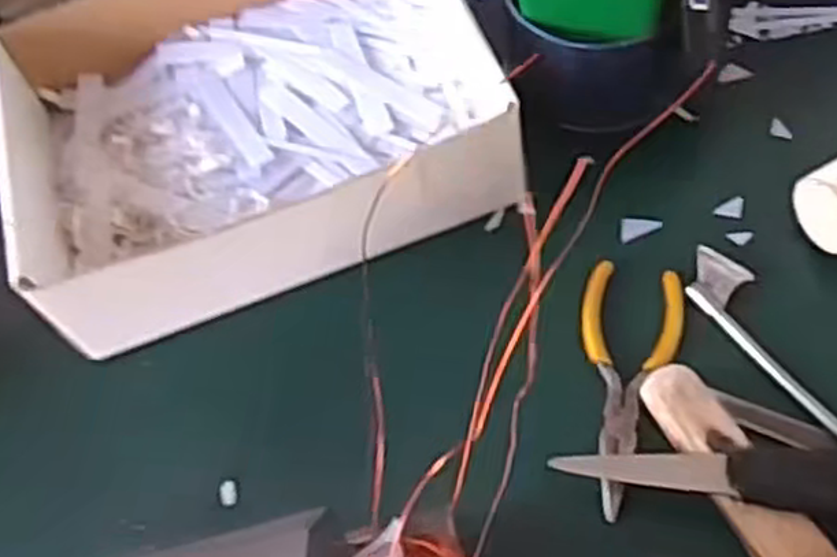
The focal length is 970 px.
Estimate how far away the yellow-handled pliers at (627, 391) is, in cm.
45.3
